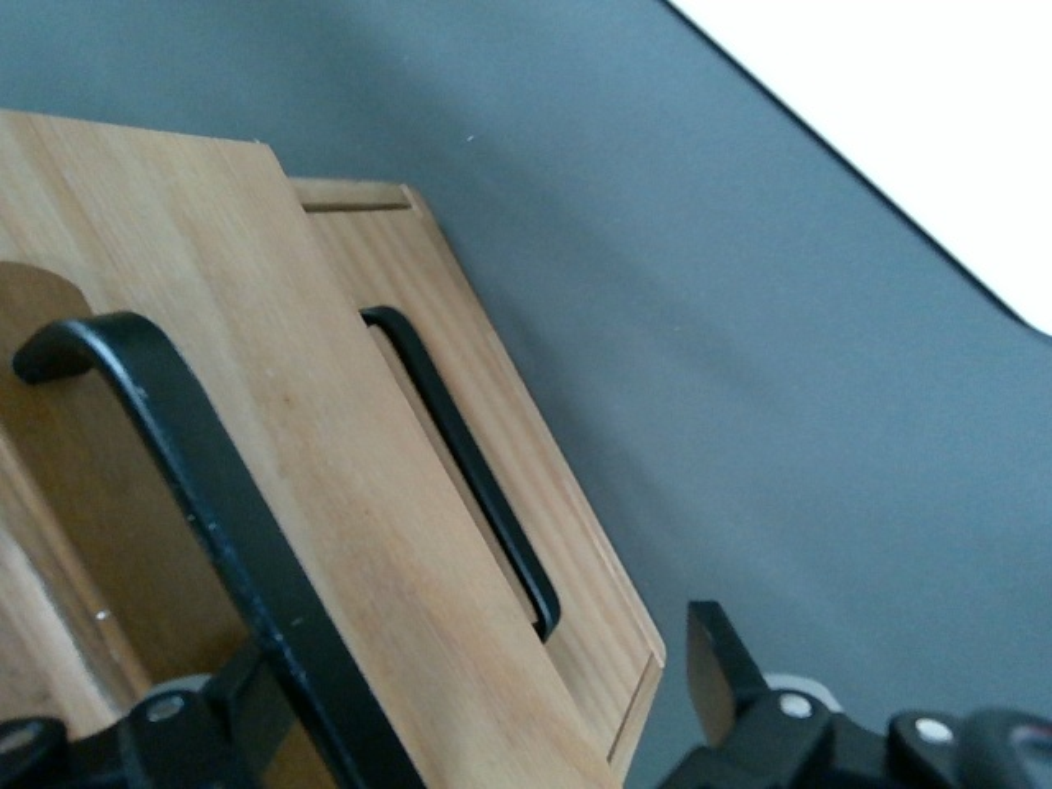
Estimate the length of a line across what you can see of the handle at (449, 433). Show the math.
Actual size ≈ 15.5 cm
Edges: (379, 306), (556, 625)
Apparent size = √((556 − 379)² + (625 − 306)²) = 365 px
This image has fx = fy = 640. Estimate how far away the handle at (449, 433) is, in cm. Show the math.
Depth = focal length × actual size ÷ apparent size = 640 × 15.5 ÷ 365 = 27.2 cm
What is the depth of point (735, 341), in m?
0.336
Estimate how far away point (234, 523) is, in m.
0.110
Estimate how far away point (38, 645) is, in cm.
12.2
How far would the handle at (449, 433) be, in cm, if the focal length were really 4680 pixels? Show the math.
Depth = focal length × actual size ÷ apparent size = 4680 × 15.5 ÷ 365 = 198.7 cm
